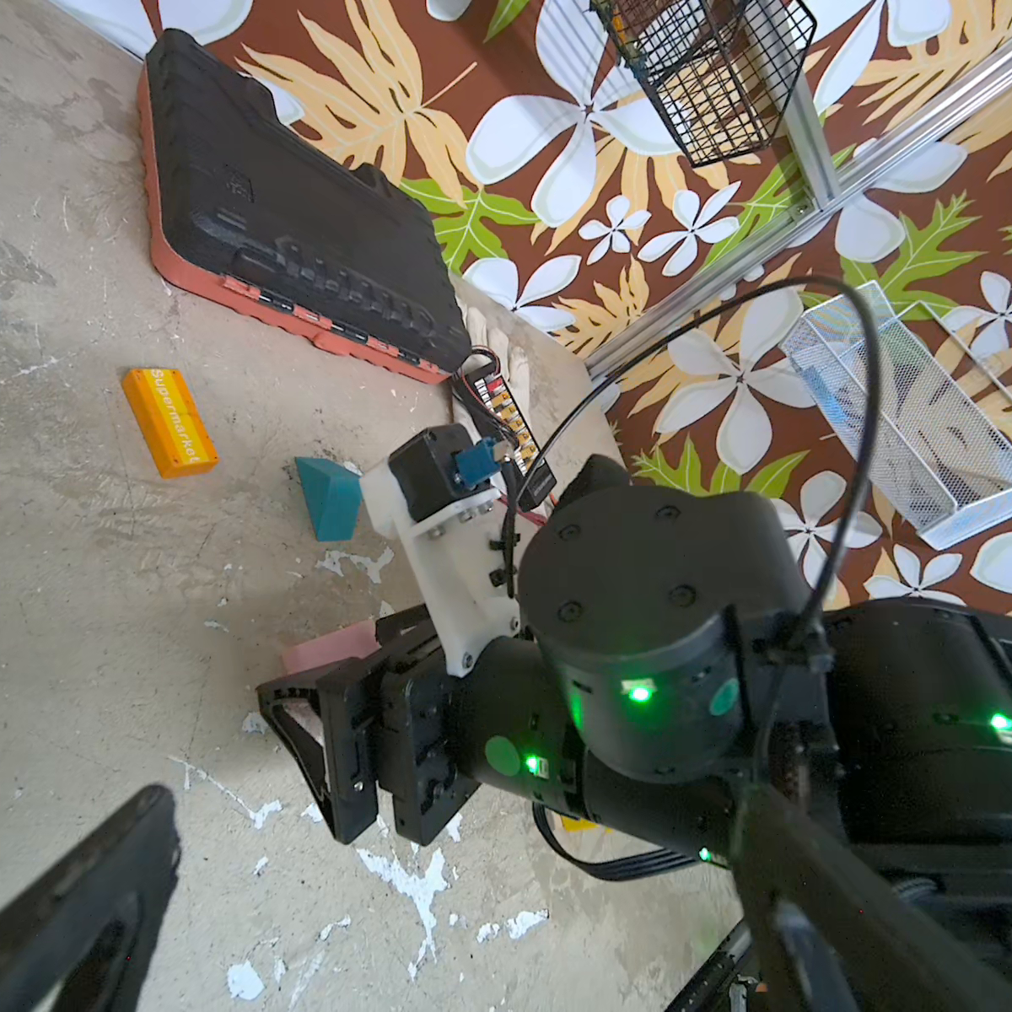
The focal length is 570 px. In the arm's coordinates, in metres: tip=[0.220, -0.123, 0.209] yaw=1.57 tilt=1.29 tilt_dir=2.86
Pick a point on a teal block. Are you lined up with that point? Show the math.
Teal block: at (333, 493)
Going straight down, the gripper lands at: (57, 936)
Offset right in the picture: about 0.064 m
Offset up in the picture: about 0.218 m
Picture right, in the arm's axes = (cos(yaw), sin(yaw)) = (cos(1.57), sin(1.57)) = (0.001, 1.000)
Picture up, in the arm's axes = (-sin(yaw), cos(yaw)) = (-1.000, 0.001)
Move = offset right * picture right + offset up * picture up = 0.064 * (0.001, 1.000) + 0.218 * (-1.000, 0.001) = (-0.218, 0.064) m
Target = tip + move = (0.220, -0.123) + (-0.218, 0.064) = (0.002, -0.059) m
Distance to move = sqrt((-0.218)^2 + 0.064^2) = 0.227 m
Lined up (within 0.02 m)? 0.227 >= 0.02, so no
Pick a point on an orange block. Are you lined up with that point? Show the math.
Orange block: at (158, 395)
Going straight down, the gripper lands at: (57, 936)
Offset right in the picture: about -0.047 m (as if seen from straight overhead; perspective puts the point's pixel right of the landing spot)
Offset up in the picture: about 0.222 m
Picture right, in the arm's axes = (cos(yaw), sin(yaw)) = (cos(1.57), sin(1.57)) = (0.001, 1.000)
Picture up, in the arm's axes = (-sin(yaw), cos(yaw)) = (-1.000, 0.001)
Move = offset right * picture right + offset up * picture up = -0.047 * (0.001, 1.000) + 0.222 * (-1.000, 0.001) = (-0.222, -0.047) m
Target = tip + move = (0.220, -0.123) + (-0.222, -0.047) = (-0.002, -0.170) m
Distance to move = sqrt((-0.222)^2 + (-0.047)^2) = 0.227 m
Lined up (within 0.02 m)? 0.227 >= 0.02, so no
